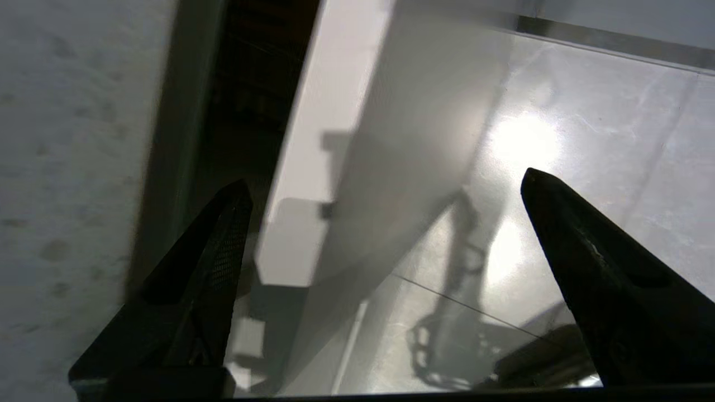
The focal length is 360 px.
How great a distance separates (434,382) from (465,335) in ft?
0.517

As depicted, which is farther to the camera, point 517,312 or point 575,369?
point 517,312

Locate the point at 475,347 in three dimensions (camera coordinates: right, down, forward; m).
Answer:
(0.296, 0.348, 0.893)

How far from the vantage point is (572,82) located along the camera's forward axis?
74.3 centimetres

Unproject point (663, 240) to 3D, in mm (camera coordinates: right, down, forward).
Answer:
(615, 68, 716)

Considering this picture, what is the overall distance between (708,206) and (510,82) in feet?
1.452

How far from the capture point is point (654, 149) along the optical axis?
27.79 inches

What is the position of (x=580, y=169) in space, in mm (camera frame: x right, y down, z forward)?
(476, -79, 761)

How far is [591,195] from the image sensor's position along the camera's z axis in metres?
0.751

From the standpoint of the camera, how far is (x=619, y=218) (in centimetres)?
74.3

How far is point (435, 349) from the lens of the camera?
3.058 feet

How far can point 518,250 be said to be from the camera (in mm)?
818

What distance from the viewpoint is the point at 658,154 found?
27.68 inches

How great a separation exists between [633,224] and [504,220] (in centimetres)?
24.9

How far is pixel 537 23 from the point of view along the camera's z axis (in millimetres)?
742

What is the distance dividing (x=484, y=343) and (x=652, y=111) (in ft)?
2.011

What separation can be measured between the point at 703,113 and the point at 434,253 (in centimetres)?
58.5

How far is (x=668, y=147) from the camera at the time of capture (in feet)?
2.285

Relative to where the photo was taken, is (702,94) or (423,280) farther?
(423,280)

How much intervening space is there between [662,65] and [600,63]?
101 mm

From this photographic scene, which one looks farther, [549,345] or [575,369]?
[549,345]
